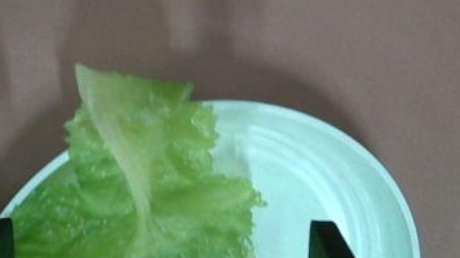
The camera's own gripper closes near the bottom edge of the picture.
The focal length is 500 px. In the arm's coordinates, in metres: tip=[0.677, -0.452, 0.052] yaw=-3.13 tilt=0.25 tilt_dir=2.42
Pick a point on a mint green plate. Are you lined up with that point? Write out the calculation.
Mint green plate: pixel (331, 185)
Spot straight below the gripper: (152, 209)
Offset right in the picture ≈ 0.085 m
Offset up in the picture ≈ -0.013 m (measured in the arm's xy plane; from this camera angle, the point appears above the landing spot)
Picture right, in the arm's axes = (cos(yaw), sin(yaw)) = (cos(-3.13), sin(-3.13)) = (-1.000, -0.012)
Picture up, in the arm's axes = (-sin(yaw), cos(yaw)) = (0.012, -1.000)
Move = offset right * picture right + offset up * picture up = 0.085 * (-1.000, -0.012) + (-0.013) * (0.012, -1.000) = (-0.085, 0.012) m
New position = tip + move = (0.677, -0.452) + (-0.085, 0.012) = (0.592, -0.440) m
Distance to move = sqrt((-0.085)^2 + 0.012^2) = 0.086 m
Lined up (within 0.02 m)? 0.086 >= 0.02, so no
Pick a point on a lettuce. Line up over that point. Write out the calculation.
Lettuce: pixel (138, 249)
Spot straight below the gripper: (152, 209)
Offset right in the picture ≈ -0.006 m
Offset up in the picture ≈ -0.016 m
Picture right, in the arm's axes = (cos(yaw), sin(yaw)) = (cos(-3.13), sin(-3.13)) = (-1.000, -0.012)
Picture up, in the arm's axes = (-sin(yaw), cos(yaw)) = (0.012, -1.000)
Move = offset right * picture right + offset up * picture up = -0.006 * (-1.000, -0.012) + (-0.016) * (0.012, -1.000) = (0.006, 0.016) m
New position = tip + move = (0.677, -0.452) + (0.006, 0.016) = (0.683, -0.436) m
Distance to move = sqrt(0.006^2 + 0.016^2) = 0.017 m
Lined up before the move (within 0.02 m)? 0.017 < 0.02, so yes
